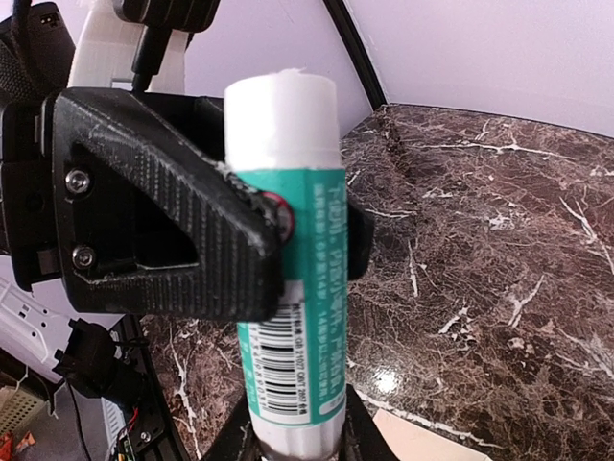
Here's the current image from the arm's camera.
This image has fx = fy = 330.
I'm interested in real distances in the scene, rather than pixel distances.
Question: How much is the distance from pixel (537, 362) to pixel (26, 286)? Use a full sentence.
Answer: The 3D distance between pixel (537, 362) and pixel (26, 286) comes to 353 mm.

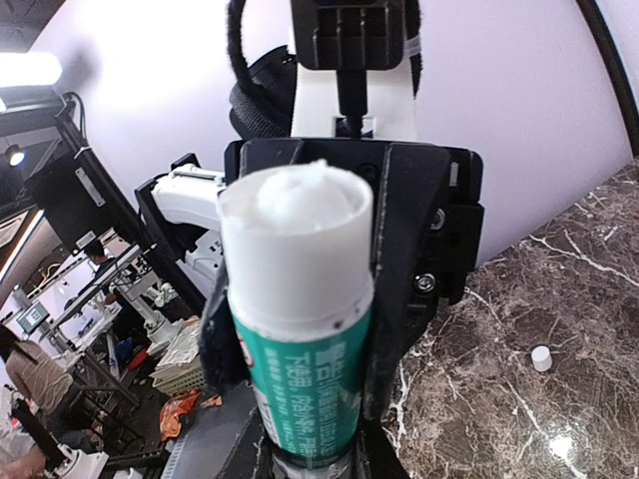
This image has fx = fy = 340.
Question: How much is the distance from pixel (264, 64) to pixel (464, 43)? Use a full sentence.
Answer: The 3D distance between pixel (264, 64) and pixel (464, 43) comes to 481 mm.

